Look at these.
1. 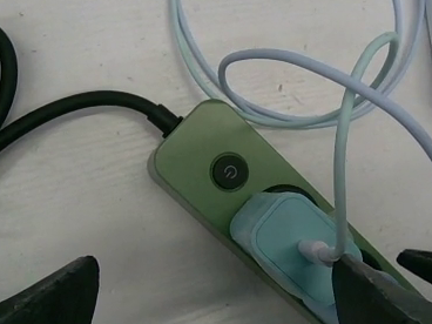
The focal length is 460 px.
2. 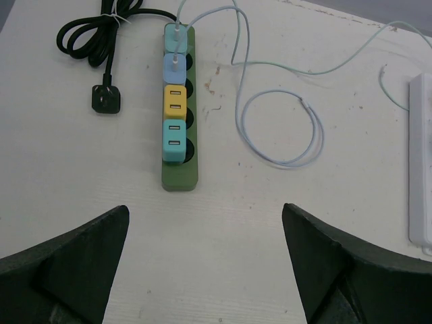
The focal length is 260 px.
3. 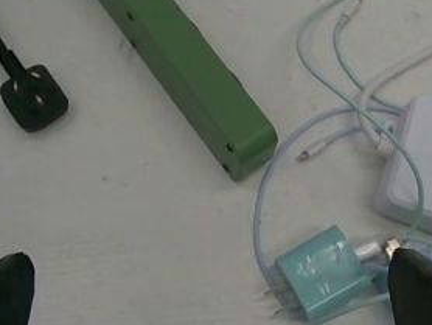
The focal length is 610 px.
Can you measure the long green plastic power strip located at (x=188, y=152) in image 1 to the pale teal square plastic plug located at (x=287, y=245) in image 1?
That's roughly 6.3 centimetres.

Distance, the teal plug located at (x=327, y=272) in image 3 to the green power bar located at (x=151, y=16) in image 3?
approx 18.8 centimetres

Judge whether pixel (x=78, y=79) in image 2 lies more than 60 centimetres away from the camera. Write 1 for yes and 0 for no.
0

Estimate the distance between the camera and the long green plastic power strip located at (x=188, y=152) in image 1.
19.8 centimetres or so.

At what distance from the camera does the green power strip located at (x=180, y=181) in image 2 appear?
It's 32.5 centimetres away.

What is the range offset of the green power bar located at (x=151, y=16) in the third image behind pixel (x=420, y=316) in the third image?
It's 25.6 centimetres deeper.

